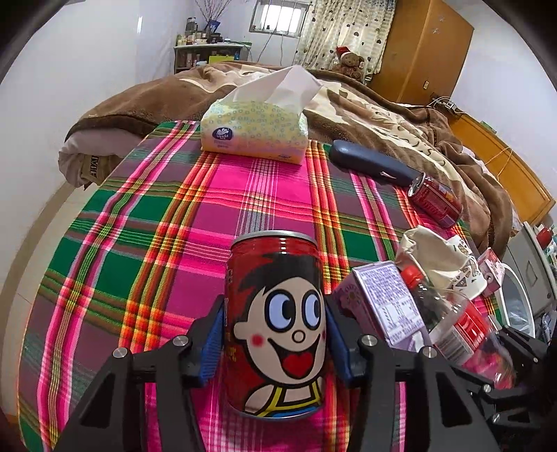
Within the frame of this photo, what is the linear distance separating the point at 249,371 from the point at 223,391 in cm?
5.2

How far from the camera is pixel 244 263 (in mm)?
93

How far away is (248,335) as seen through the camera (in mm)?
82

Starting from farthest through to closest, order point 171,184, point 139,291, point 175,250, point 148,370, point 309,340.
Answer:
point 171,184
point 175,250
point 139,291
point 309,340
point 148,370

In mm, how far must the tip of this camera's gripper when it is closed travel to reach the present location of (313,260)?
46

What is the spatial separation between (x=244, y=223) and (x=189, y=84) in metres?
0.520

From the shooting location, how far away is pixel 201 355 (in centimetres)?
7.0

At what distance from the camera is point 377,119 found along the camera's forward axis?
74.6 centimetres

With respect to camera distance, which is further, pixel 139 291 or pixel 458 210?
pixel 458 210

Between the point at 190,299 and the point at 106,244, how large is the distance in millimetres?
97

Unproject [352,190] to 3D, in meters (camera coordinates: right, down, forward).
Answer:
(0.099, -0.069, 0.260)

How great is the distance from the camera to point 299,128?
239 millimetres

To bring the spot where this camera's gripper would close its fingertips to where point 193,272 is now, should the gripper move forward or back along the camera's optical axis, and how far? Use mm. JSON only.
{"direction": "forward", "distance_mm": 21}

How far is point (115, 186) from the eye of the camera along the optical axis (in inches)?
7.45

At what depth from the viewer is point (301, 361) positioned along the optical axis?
7.8cm

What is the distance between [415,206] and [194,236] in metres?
0.304

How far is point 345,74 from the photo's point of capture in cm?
171.4

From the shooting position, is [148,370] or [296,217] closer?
[148,370]

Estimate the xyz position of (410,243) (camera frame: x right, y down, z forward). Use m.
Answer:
(0.123, -0.001, 0.169)

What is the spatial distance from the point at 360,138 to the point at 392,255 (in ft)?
1.234

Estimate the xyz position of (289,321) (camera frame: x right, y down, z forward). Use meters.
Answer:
(0.005, 0.031, 0.081)

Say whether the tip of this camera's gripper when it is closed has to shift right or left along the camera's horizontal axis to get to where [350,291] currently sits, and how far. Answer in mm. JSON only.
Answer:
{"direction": "right", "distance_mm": 44}

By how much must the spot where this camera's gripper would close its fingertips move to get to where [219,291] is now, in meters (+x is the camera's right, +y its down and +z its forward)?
(-0.040, -0.001, 0.017)

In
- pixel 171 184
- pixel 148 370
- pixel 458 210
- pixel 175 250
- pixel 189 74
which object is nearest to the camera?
pixel 148 370

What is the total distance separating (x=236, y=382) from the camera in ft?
0.261

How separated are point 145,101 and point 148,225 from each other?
40.8 cm
